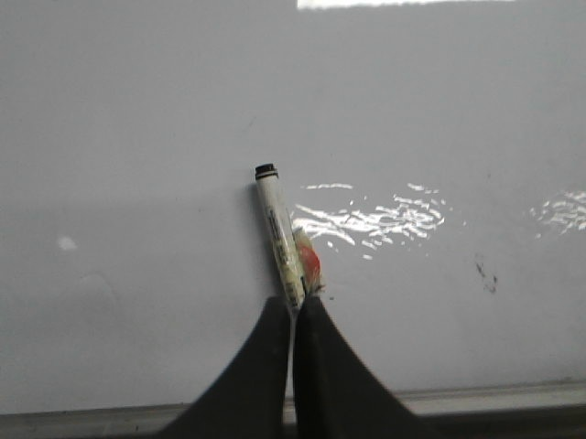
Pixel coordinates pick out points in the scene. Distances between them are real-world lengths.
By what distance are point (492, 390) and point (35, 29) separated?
40.7 centimetres

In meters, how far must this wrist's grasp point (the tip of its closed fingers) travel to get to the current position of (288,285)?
0.18

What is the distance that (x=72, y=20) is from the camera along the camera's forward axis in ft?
1.03

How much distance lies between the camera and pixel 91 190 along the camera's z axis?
1.014 ft

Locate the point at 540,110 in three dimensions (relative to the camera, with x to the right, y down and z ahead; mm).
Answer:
(183, -67, 337)

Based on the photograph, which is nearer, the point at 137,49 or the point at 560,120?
the point at 137,49

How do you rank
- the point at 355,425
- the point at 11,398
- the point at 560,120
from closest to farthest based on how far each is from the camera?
the point at 355,425, the point at 11,398, the point at 560,120

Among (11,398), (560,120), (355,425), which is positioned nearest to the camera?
(355,425)

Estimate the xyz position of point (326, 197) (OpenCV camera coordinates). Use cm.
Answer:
(2.4, -0.3, 32.2)

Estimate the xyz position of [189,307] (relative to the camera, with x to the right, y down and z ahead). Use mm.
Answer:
(-71, 73, 311)

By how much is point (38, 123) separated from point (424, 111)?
26.9 centimetres

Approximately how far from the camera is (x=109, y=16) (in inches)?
12.48

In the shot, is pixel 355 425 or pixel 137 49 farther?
pixel 137 49

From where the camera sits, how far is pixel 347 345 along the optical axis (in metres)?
0.09

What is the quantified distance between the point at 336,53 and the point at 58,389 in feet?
0.98

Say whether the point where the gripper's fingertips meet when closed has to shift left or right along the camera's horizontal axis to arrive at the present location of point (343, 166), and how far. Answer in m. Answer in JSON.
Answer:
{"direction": "right", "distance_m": 0.037}

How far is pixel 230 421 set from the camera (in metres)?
0.06

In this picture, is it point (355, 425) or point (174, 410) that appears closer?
point (355, 425)

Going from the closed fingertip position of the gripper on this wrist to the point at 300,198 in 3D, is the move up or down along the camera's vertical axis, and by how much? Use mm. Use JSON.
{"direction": "up", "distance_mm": 35}

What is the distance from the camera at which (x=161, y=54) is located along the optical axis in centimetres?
31.8

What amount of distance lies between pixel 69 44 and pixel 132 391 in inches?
9.46

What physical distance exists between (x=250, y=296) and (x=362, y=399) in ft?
0.82

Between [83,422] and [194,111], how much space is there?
0.723 feet

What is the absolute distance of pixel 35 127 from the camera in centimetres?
30.8

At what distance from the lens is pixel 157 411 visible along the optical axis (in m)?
0.30

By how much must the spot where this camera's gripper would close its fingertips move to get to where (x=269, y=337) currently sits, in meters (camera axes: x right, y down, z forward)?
(-0.004, -0.006, -0.026)

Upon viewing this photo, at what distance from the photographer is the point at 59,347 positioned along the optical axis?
30.2 centimetres
